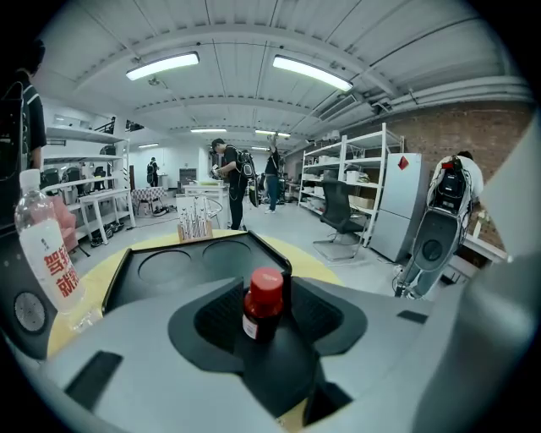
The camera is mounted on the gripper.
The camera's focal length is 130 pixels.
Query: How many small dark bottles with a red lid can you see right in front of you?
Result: There is one small dark bottle with a red lid.
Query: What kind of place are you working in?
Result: An indoor workshop or lab
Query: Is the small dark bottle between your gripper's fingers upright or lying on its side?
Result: Upright
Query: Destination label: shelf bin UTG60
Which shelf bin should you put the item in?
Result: Shelf bin UTG60
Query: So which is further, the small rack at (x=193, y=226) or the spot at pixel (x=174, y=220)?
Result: the spot at pixel (x=174, y=220)
